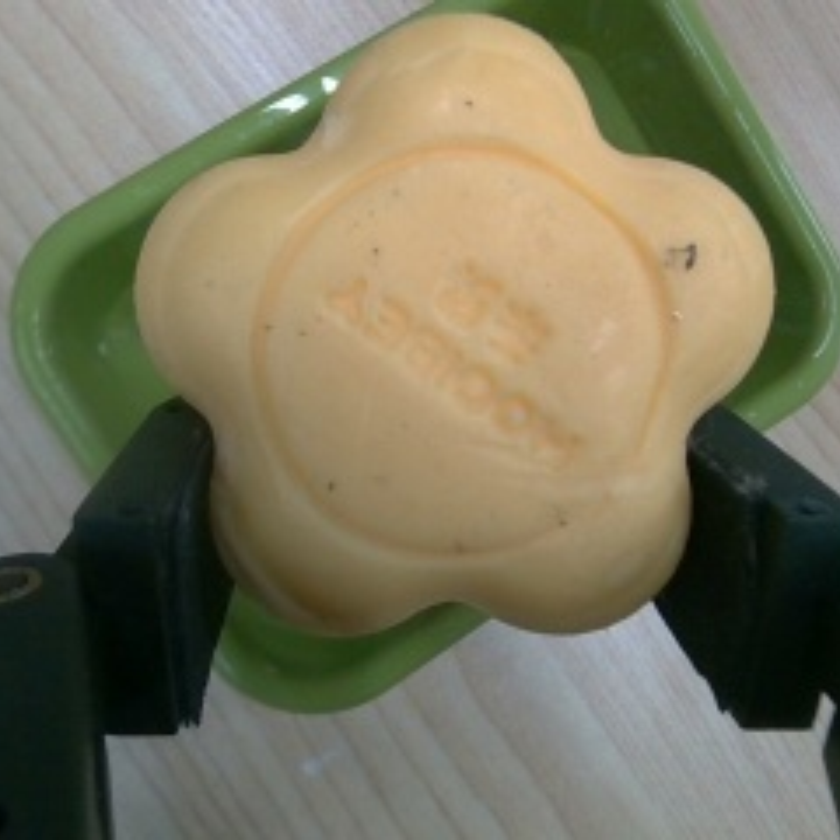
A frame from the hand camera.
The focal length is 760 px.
From the image, the width of the yellow flower-shaped soap bar is estimated at 0.061 m.
Seen from the camera, the green soap dish lies at a depth of 0.120 m.
From the look of it, the yellow flower-shaped soap bar is 0.069 m from the camera.
